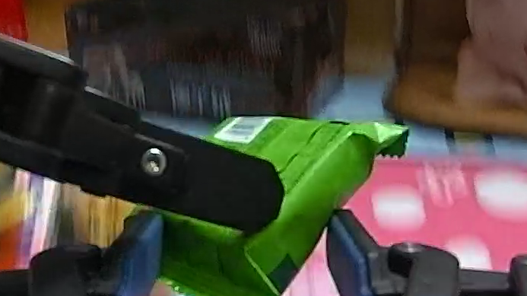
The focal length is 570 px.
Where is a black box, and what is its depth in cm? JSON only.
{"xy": [186, 51], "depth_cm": 40.5}
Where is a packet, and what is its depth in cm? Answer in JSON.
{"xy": [233, 271], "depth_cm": 12.2}
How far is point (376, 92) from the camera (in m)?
0.482
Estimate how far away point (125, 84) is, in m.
0.436
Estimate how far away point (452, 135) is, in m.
0.378
